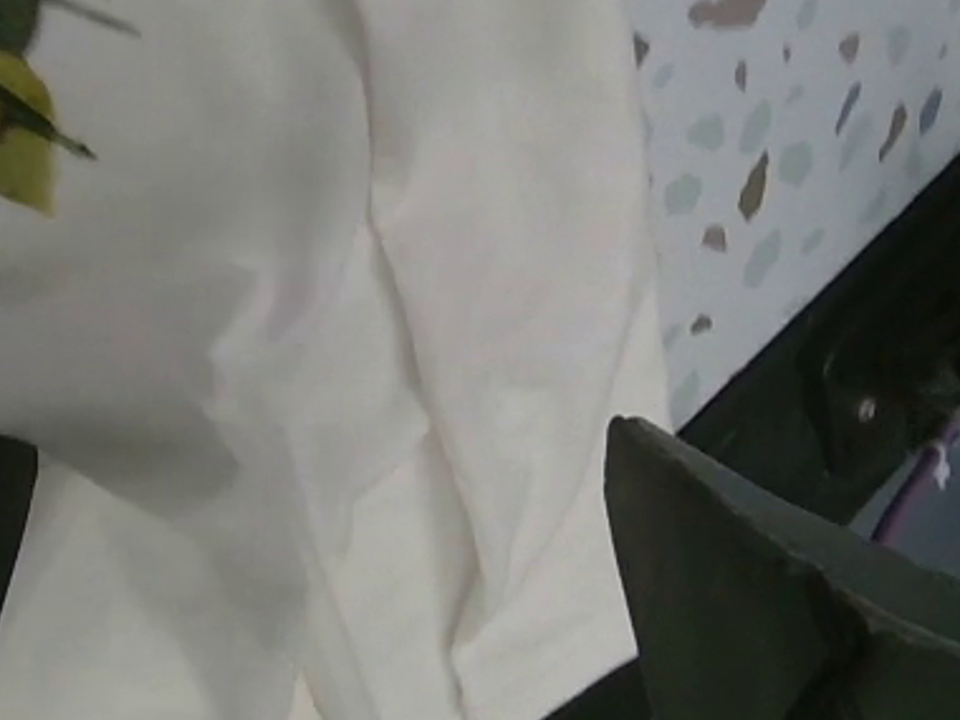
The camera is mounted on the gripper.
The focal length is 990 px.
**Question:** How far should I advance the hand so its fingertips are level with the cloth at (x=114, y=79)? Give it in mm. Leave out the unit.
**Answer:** 56

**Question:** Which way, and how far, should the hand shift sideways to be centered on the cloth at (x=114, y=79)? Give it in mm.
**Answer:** left 35

